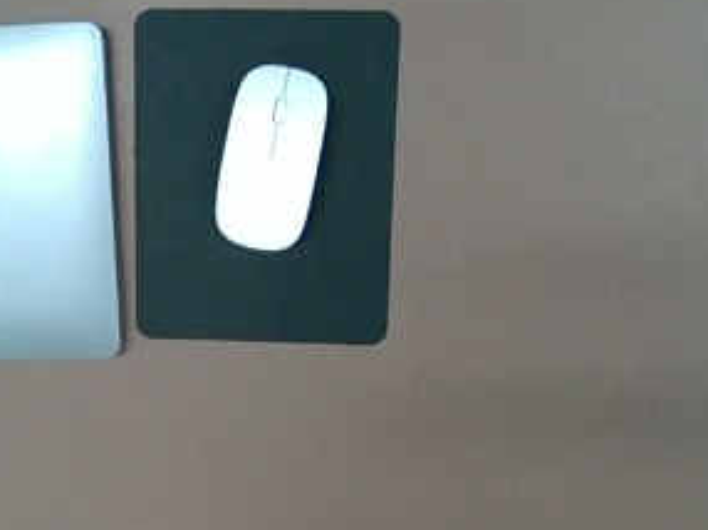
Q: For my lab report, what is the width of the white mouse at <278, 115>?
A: Edge to edge, the white mouse at <278, 115> spans 5.9 cm.
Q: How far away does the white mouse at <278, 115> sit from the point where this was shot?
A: Seen from the camera, the white mouse at <278, 115> lies at a depth of 58.8 cm.
